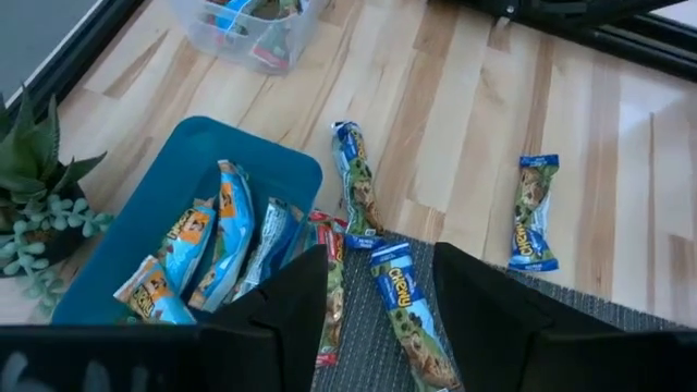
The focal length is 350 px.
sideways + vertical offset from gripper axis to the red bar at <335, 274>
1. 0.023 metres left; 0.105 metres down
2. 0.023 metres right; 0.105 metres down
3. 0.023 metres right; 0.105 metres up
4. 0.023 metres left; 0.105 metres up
1. 0.023 metres left; 0.105 metres down
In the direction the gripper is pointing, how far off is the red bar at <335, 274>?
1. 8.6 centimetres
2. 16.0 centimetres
2. 16.0 centimetres
